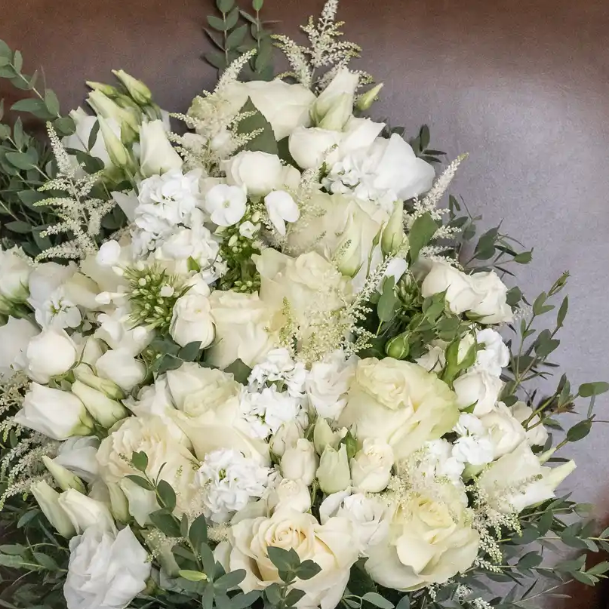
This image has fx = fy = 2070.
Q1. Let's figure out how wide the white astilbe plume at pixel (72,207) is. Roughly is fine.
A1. It's about 4 cm across.

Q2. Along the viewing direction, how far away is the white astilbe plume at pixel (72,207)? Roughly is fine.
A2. Somewhere near 123 cm.

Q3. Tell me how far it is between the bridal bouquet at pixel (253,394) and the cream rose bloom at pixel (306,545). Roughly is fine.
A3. Best guess: 9 cm.

